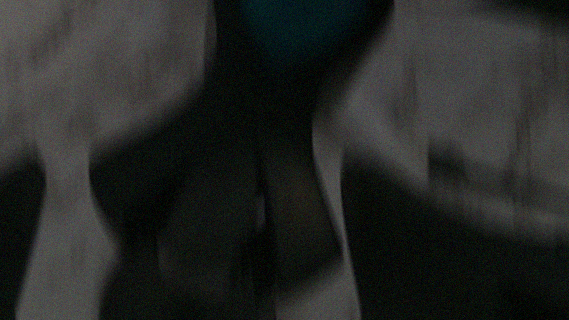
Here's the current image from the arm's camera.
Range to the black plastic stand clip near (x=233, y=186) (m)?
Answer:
0.12 m
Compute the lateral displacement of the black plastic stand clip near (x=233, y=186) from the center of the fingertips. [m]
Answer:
Right 0.01 m
